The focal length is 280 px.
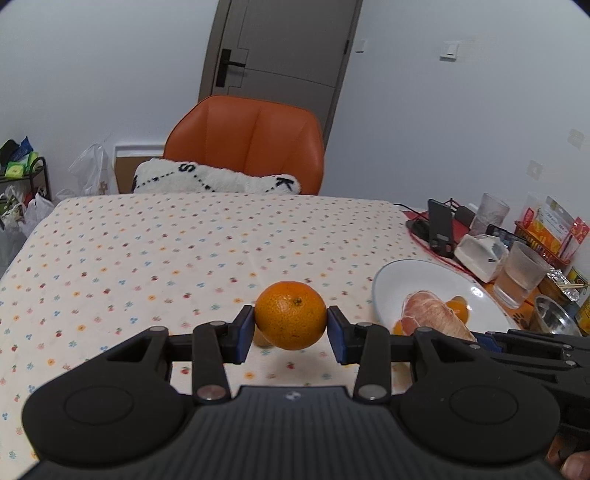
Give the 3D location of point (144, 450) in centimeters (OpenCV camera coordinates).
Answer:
(-2.9, 4.0, 3.7)

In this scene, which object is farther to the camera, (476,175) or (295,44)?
(295,44)

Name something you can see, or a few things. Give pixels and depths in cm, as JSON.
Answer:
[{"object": "dotted tablecloth", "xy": [148, 250], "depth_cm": 30.7}, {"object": "whole orange", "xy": [290, 315], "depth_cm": 13.9}]

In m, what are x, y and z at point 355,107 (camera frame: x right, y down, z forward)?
(0.380, -0.849, 1.494)

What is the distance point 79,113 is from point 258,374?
174.5cm

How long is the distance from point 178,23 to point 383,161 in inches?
54.69

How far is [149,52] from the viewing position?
1089mm

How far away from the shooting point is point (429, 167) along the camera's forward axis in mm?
1050

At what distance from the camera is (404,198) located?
120.4 centimetres

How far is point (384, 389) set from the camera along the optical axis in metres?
0.060

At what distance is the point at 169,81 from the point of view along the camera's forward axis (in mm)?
1242

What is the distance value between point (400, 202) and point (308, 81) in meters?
0.978

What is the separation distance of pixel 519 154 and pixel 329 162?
128.0cm

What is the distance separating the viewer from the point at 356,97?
1.474m

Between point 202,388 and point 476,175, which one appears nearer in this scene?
point 202,388

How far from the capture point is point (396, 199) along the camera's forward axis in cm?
125.1

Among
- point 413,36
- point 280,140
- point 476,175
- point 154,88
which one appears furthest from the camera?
point 154,88

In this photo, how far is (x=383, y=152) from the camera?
51.87 inches
